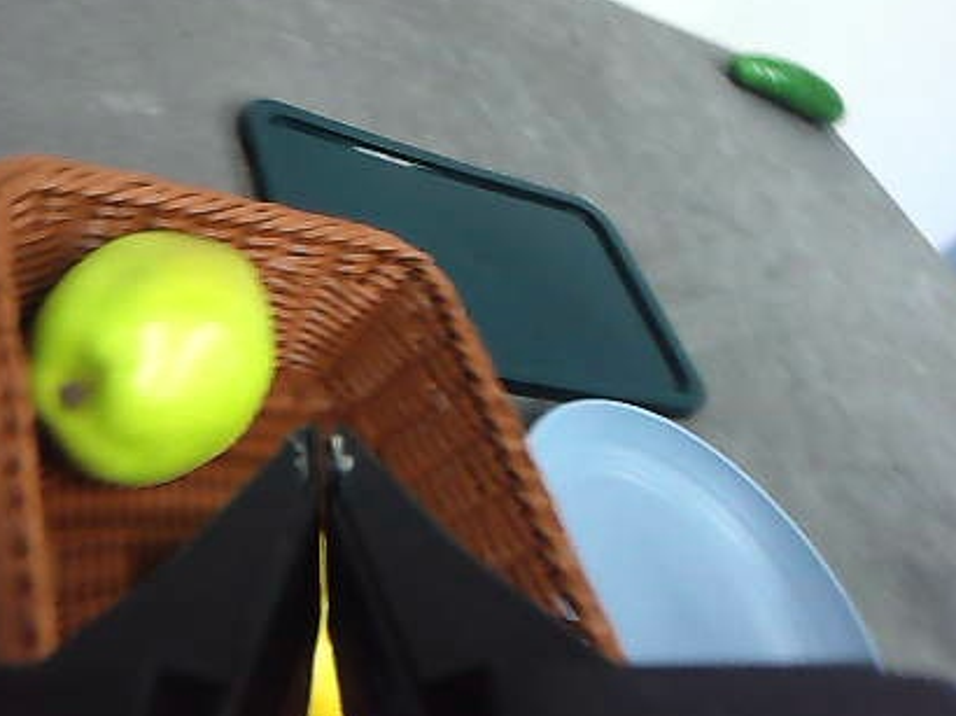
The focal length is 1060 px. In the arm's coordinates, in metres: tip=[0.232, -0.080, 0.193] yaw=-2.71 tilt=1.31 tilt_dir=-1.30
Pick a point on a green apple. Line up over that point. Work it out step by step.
Green apple: at (152, 339)
Spot straight below the gripper: below the picture
Gap right in the picture ≈ 0.008 m
Gap up in the picture ≈ 0.125 m
Picture right, in the arm's axes = (cos(yaw), sin(yaw)) = (cos(-2.71), sin(-2.71)) = (-0.908, -0.418)
Picture up, in the arm's axes = (-sin(yaw), cos(yaw)) = (0.418, -0.908)
Move = gap right × picture right + gap up × picture up = 0.008 × (-0.908, -0.418) + 0.125 × (0.418, -0.908) = (0.045, -0.117) m
Goal = tip + move = (0.232, -0.080) + (0.045, -0.117) = (0.277, -0.197) m
Distance to move = √(0.045² + (-0.117)²) = 0.125 m
Already lined up (within 0.02 m)? 0.125 ≥ 0.02, so no
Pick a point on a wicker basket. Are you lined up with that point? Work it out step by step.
Wicker basket: at (381, 346)
Spot straight below the gripper: below the picture
Gap right in the picture ≈ 0.113 m
Gap up in the picture ≈ 0.217 m
Picture right, in the arm's axes = (cos(yaw), sin(yaw)) = (cos(-2.71), sin(-2.71)) = (-0.908, -0.418)
Picture up, in the arm's axes = (-sin(yaw), cos(yaw)) = (0.418, -0.908)
Move = gap right × picture right + gap up × picture up = 0.113 × (-0.908, -0.418) + 0.217 × (0.418, -0.908) = (-0.012, -0.244) m
Goal = tip + move = (0.232, -0.080) + (-0.012, -0.244) = (0.220, -0.324) m
Distance to move = √((-0.012)² + (-0.244)²) = 0.244 m
Lined up (within 0.02 m)? 0.244 ≥ 0.02, so no
